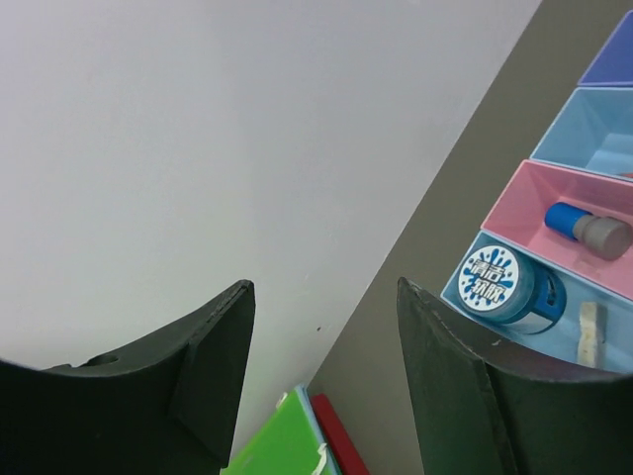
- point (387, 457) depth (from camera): 428 millimeters.
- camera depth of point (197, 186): 444 millimeters.
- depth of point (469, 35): 504 millimeters.
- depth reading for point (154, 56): 386 millimeters.
